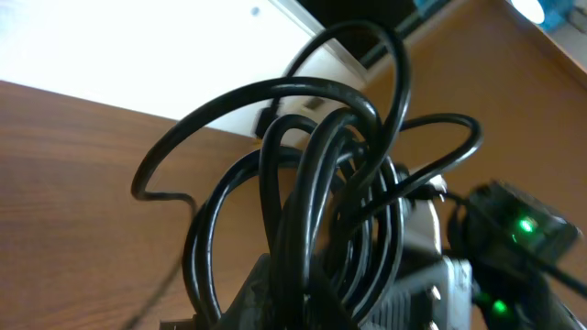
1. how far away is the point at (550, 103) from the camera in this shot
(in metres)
0.753
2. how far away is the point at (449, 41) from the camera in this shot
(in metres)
0.920
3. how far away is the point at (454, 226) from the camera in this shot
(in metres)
0.274
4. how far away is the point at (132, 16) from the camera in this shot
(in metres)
0.483
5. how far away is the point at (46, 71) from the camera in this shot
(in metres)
0.495
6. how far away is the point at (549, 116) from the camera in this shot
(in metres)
0.753
